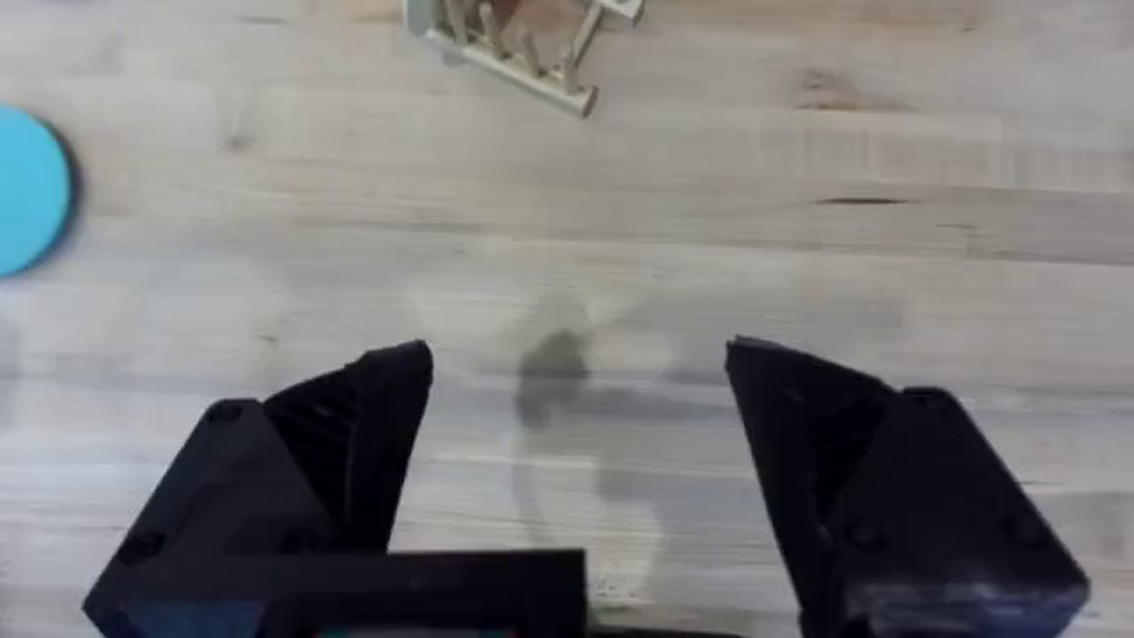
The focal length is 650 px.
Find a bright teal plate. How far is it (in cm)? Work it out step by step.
Pixel: (32, 158)
Opposite edges: (36, 119), (36, 261)
Span in the image = 261 − 119 = 142 px
Physical span ≈ 9.2 cm
Depth = focal length × physical span / span in the image = 650 × 9.2 / 142 = 42.1 cm
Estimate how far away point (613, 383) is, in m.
0.409
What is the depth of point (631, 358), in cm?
41.0
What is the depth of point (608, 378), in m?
0.409
